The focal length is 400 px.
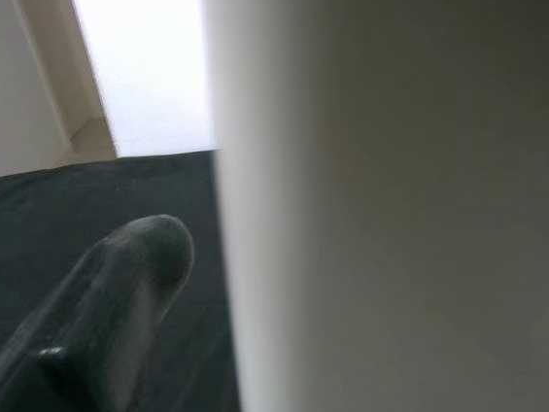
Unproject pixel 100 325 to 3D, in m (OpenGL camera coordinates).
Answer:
(-0.027, -0.019, -0.062)

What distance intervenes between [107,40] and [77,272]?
465mm

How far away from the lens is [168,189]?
0.46m

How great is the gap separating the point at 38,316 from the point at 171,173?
1.443ft

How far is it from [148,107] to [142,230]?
44.4 cm

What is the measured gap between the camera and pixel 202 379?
0.24m

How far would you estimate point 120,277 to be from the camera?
0.223ft

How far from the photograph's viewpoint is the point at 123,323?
6.6cm

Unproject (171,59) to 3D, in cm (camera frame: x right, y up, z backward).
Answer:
(-12.1, 17.2, -45.9)

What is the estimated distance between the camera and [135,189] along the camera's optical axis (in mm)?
465

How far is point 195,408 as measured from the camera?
0.23 meters

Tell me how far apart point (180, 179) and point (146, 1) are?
20.2cm

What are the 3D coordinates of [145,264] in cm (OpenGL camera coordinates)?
(-2.4, -1.1, -7.4)

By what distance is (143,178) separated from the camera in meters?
0.49

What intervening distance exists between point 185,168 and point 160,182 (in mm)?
37

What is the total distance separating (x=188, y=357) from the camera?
0.840 ft

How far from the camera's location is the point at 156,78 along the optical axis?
1.545 feet
